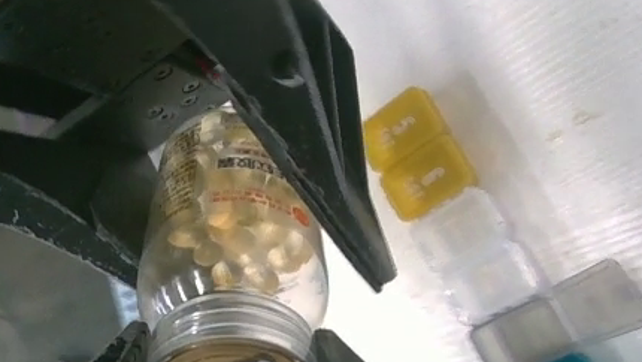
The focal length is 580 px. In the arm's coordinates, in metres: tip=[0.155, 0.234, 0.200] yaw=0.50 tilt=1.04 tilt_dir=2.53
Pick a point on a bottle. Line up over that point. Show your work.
Bottle: at (232, 275)
Where the gripper would land: (234, 337)
Offset right in the picture ~ 0.009 m
Offset up in the picture ~ 0.017 m
Picture right, in the arm's axes = (cos(yaw), sin(yaw)) = (cos(0.50), sin(0.50)) = (0.878, 0.479)
Picture up, in the arm's axes = (-sin(yaw), cos(yaw)) = (-0.479, 0.878)
Move = offset right * picture right + offset up * picture up = 0.009 * (0.878, 0.479) + 0.017 * (-0.479, 0.878) = (0.000, 0.019) m
Target = tip + move = (0.155, 0.234) + (0.000, 0.019) = (0.155, 0.253) m
Length of the move = sqrt(0.000**2 + 0.019**2) = 0.019 m
Lined up before the move (within 0.02 m)? 0.019 < 0.02, so yes
